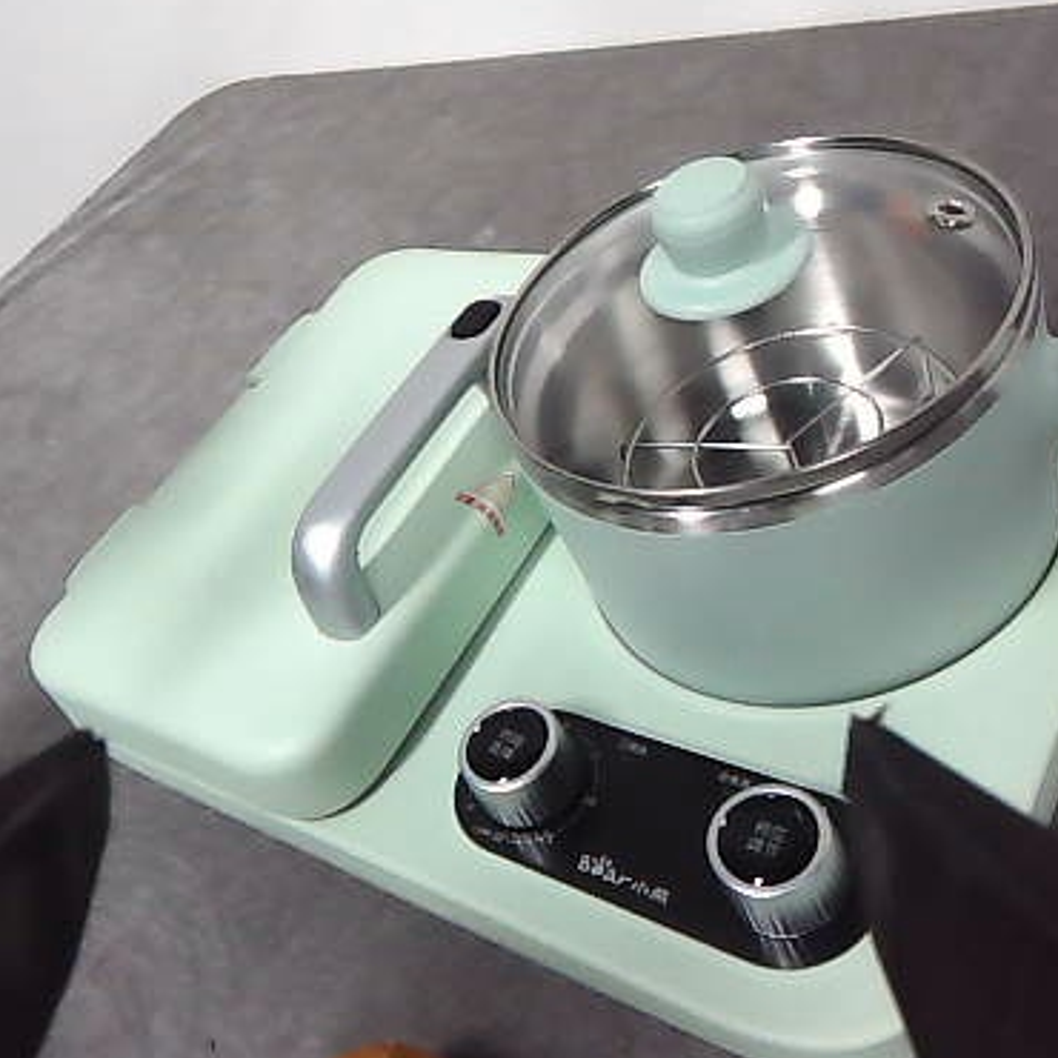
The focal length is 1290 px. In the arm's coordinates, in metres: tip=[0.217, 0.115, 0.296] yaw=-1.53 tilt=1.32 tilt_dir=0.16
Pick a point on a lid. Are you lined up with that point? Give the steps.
Lid: pixel (885, 293)
Going straight down, the gripper lands: below the image
Gap right in the image ~ 0.072 m
Gap up in the image ~ 0.254 m
Image right, in the arm's axes = (cos(yaw), sin(yaw)) = (cos(-1.53), sin(-1.53)) = (0.041, -0.999)
Image up, in the arm's axes = (-sin(yaw), cos(yaw)) = (0.999, 0.041)
Move = gap right * image right + gap up * image up = 0.072 * (0.041, -0.999) + 0.254 * (0.999, 0.041) = (0.257, -0.062) m
New position = tip + move = (0.217, 0.115) + (0.257, -0.062) = (0.474, 0.053) m
Length of the move = sqrt(0.257**2 + (-0.062)**2) = 0.264 m
Lined up (within 0.02 m)? 0.264 >= 0.02, so no
